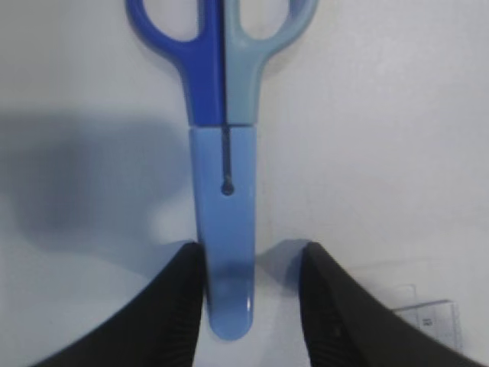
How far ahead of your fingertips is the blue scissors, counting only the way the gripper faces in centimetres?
Roughly 0.9 cm ahead of the tips.
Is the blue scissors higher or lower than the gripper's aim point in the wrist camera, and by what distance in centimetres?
Go 6.3 cm up.
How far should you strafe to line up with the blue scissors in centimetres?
It's 0.9 cm left.
